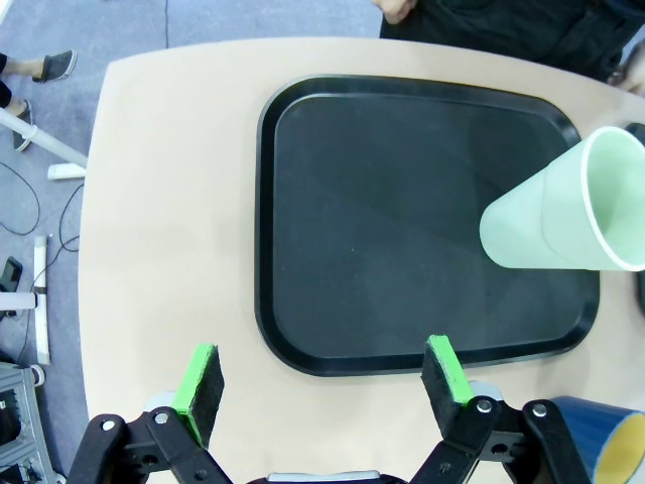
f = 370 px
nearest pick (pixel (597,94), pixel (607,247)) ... Pixel (607,247)
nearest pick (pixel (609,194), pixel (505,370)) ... Pixel (609,194)
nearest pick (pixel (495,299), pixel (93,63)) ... Pixel (495,299)
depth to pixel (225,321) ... 305 mm
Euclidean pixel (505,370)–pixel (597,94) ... 369 mm
